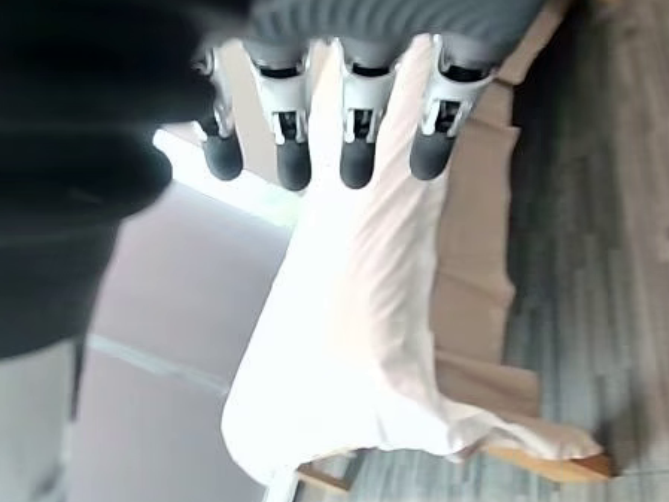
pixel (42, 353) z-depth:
0.07 m.
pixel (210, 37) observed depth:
0.06 m.
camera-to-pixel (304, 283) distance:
0.81 m.
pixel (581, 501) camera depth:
0.75 m.
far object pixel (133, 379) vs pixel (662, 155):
Pixel (133, 379).
